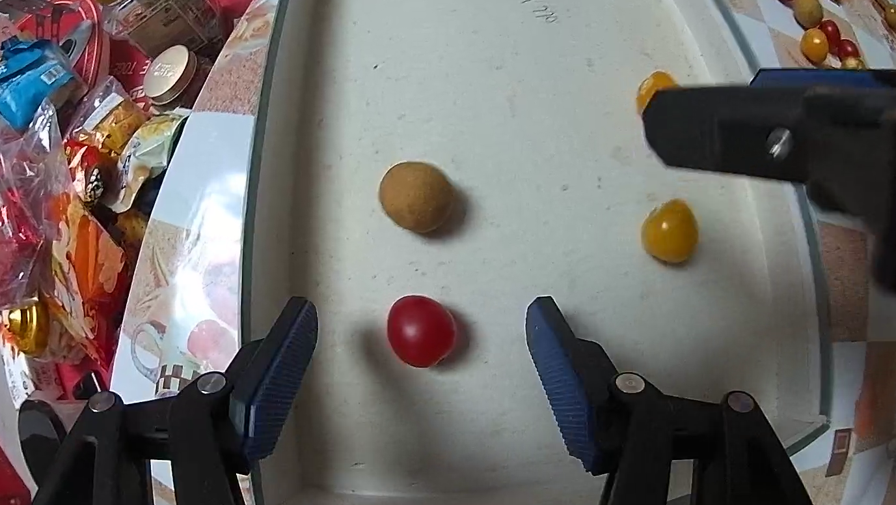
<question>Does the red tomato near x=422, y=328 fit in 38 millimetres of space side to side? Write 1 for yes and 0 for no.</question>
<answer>1</answer>
